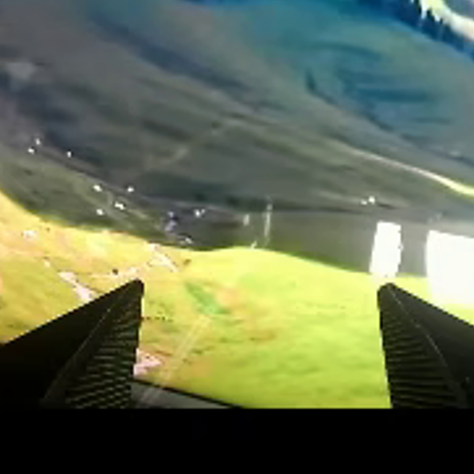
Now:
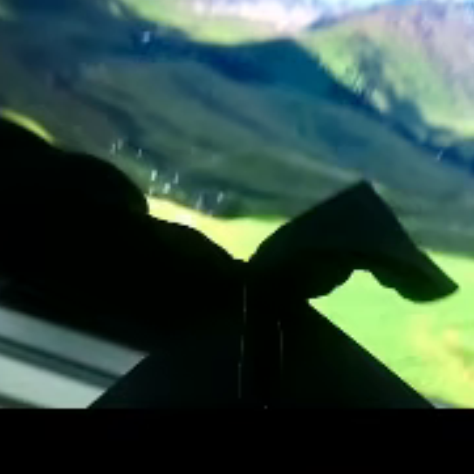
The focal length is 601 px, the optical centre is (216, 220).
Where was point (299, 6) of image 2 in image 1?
out of view
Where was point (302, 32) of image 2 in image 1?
out of view
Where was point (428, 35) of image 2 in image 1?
out of view
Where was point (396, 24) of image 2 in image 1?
out of view
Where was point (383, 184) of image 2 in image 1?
out of view
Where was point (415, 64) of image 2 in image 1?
out of view
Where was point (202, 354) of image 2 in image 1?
on the gripper
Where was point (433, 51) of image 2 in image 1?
out of view
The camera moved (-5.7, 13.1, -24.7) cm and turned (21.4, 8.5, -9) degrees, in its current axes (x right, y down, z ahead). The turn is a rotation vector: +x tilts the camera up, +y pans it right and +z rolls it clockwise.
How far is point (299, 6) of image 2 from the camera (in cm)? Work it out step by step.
Same point in image 1: out of view, so can't triangulate
Depth by eye ≈ 57.0 cm
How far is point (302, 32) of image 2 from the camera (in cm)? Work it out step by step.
Same point in image 1: out of view, so can't triangulate
Depth by eye ≈ 56.7 cm
